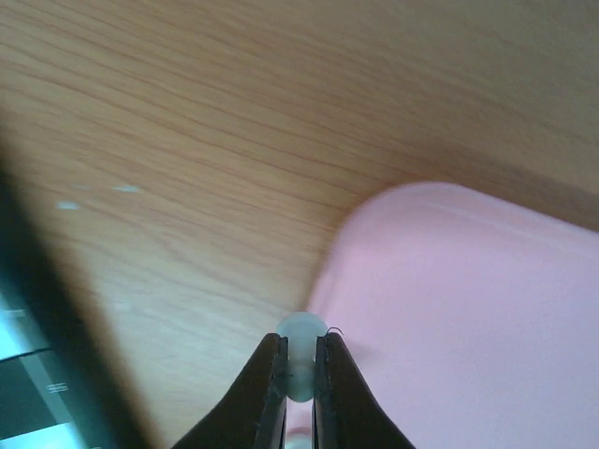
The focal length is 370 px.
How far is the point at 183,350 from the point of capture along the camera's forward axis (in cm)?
15.2

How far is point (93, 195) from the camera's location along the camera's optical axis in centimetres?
13.6

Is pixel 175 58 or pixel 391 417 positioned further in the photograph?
pixel 391 417

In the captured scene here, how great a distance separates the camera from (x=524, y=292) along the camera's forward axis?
0.138 m

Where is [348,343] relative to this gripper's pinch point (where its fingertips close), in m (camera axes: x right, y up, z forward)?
(0.018, -0.014, 0.051)

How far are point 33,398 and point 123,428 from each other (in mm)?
37

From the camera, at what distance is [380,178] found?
0.430 ft

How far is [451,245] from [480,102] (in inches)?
1.99

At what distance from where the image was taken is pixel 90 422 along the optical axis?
0.476 feet

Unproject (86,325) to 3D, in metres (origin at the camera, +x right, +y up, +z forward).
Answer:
(-0.088, -0.042, 0.150)

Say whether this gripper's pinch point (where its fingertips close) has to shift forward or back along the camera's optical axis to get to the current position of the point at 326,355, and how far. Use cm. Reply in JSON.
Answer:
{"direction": "back", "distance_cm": 2.0}

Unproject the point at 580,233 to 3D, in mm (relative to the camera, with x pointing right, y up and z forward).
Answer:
(95, -3, 123)

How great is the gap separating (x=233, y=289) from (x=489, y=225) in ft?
0.324

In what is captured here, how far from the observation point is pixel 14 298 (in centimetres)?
13.1

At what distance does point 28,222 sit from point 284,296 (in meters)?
0.102

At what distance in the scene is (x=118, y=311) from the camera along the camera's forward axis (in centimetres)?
14.9

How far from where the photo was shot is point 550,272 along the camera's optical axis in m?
0.136

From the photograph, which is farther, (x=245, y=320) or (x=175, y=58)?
(x=245, y=320)

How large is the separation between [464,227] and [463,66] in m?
0.055

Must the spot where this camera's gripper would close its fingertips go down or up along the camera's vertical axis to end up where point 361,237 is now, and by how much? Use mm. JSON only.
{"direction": "up", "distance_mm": 29}

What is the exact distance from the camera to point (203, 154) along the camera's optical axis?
0.430 ft

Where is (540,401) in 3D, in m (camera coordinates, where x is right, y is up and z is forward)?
(0.100, -0.074, 0.150)

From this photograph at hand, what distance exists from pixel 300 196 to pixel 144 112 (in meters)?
0.062

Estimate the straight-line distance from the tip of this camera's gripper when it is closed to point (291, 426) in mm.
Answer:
82

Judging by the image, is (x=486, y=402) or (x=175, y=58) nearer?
(x=175, y=58)
